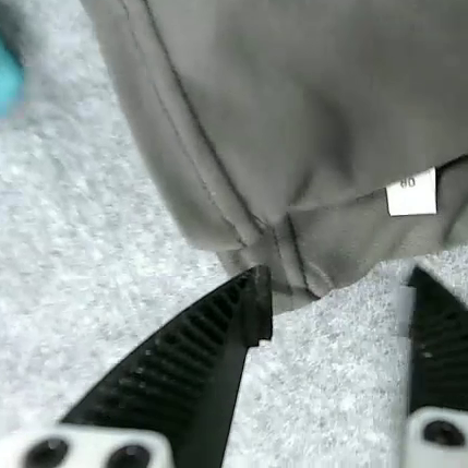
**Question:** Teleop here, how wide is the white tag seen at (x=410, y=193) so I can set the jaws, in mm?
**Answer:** The estimated width of the white tag seen at (x=410, y=193) is 17 mm.

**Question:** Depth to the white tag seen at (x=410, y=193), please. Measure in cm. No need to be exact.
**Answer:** Seen from the camera, the white tag seen at (x=410, y=193) lies at a depth of 17 cm.

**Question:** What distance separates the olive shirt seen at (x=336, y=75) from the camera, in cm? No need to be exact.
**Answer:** In camera coordinates, the olive shirt seen at (x=336, y=75) has a depth of 16 cm.

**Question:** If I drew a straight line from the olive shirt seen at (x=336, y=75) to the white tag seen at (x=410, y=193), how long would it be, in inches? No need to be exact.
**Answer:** The distance of the olive shirt seen at (x=336, y=75) from the white tag seen at (x=410, y=193) is about 2 in.

